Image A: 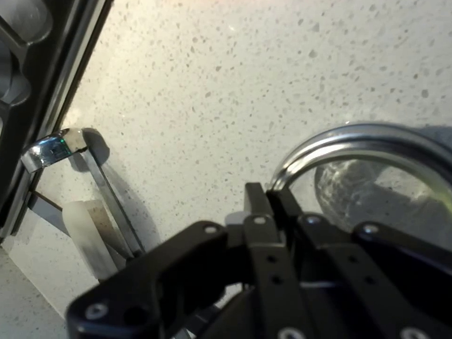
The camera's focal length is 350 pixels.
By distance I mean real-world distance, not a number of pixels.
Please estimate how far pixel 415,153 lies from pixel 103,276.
My estimate is 29.9 cm.
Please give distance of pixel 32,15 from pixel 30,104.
~10.2 cm
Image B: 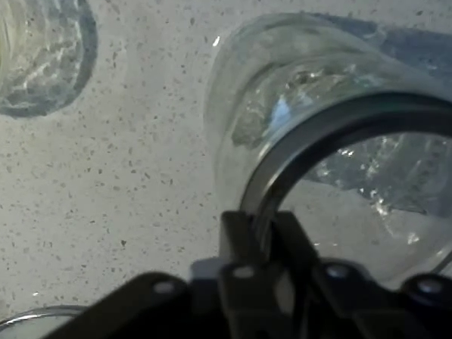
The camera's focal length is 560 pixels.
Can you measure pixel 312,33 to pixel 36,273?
approx 23.1 cm
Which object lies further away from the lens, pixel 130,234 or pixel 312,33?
Pixel 130,234 lies farther out.
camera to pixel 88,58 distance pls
It's roughly 31.1 cm from the lens.
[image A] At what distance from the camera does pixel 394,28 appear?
About 18.6 cm.
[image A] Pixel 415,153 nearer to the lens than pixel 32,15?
Yes.
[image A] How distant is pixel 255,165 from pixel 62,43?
Around 17.2 cm, point to point.
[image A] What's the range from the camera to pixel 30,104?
Around 28.0 cm.
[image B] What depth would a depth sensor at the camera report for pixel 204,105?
32.9 cm.
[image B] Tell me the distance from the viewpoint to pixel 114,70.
About 31.5 cm from the camera.
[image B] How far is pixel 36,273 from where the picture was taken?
I'd say 36.3 cm.
